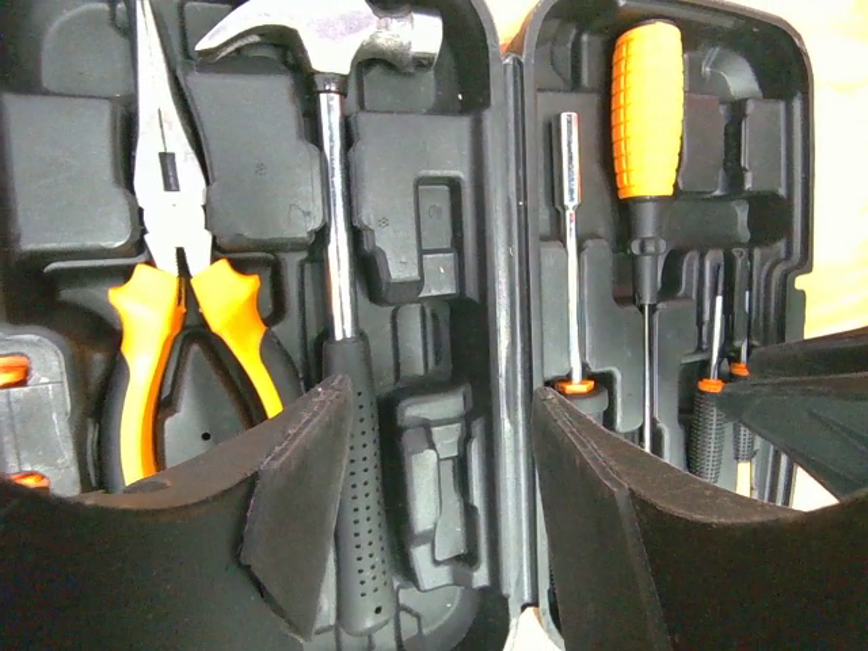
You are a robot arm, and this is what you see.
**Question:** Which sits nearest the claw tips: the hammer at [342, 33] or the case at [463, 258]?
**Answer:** The closer one is the case.

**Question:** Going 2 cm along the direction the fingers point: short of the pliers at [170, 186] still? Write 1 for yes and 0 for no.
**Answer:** 1

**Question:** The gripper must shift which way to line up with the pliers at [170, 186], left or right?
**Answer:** left

